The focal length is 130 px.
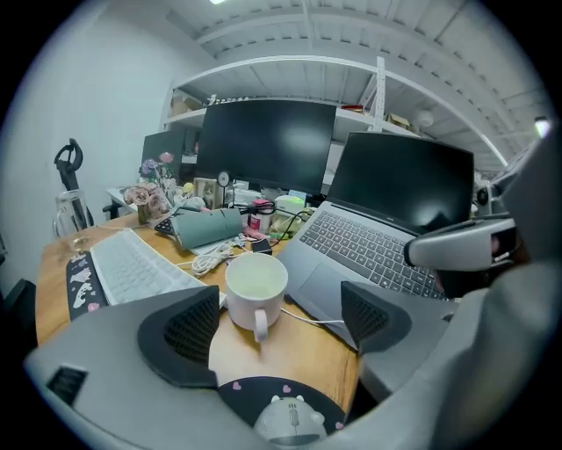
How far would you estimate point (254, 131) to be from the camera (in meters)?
0.477

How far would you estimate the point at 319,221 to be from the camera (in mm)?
327

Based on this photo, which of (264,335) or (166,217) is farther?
(166,217)

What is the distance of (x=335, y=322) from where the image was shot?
0.572 feet

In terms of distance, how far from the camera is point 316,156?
1.497 feet

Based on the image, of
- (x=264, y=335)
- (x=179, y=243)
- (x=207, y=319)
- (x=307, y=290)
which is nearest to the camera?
(x=207, y=319)

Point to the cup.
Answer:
[257,286]

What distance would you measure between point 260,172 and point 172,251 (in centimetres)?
41.6

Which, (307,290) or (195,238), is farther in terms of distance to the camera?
(195,238)

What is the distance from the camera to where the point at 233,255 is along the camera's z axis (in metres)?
0.334

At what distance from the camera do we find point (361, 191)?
306mm

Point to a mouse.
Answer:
(289, 417)

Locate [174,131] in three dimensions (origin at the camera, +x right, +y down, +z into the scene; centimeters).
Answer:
(-71.5, -60.7, 62.3)

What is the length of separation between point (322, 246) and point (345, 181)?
19.6cm

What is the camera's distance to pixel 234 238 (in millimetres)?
400

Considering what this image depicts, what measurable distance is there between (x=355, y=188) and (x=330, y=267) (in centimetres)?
21.6

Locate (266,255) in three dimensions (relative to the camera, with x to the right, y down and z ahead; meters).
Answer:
(-0.025, 0.050, 0.201)

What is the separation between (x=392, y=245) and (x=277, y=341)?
0.271 metres

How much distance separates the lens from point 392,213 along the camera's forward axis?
251mm
